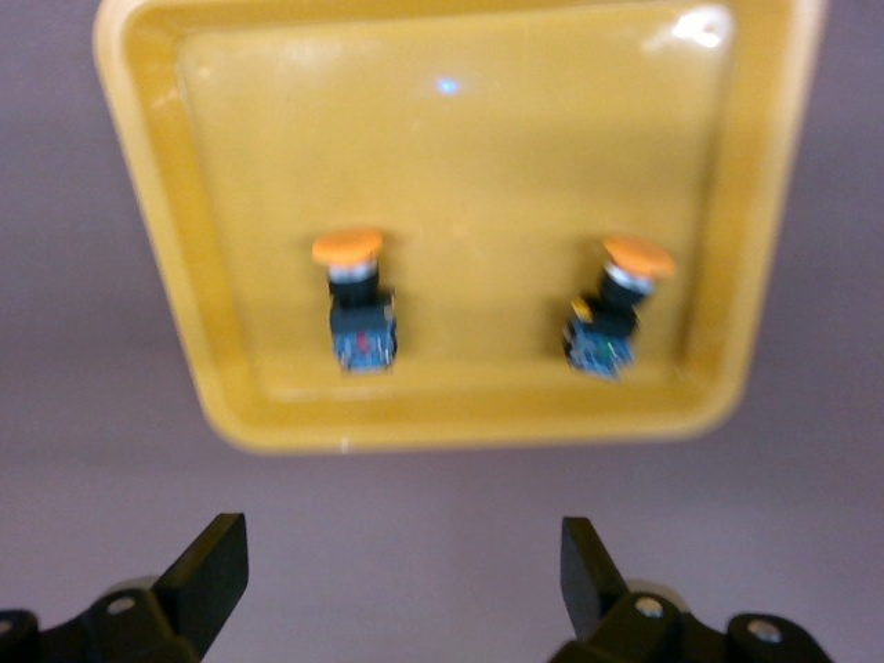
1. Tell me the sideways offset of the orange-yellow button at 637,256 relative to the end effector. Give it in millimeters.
Right by 118 millimeters.
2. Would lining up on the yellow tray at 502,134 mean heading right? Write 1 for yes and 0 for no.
1
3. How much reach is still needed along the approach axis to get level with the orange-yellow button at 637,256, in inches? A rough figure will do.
6 inches.
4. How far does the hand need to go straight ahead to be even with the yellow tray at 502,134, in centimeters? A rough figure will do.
14 centimeters.
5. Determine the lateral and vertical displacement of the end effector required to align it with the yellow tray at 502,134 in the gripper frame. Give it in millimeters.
Right by 43 millimeters, then up by 151 millimeters.
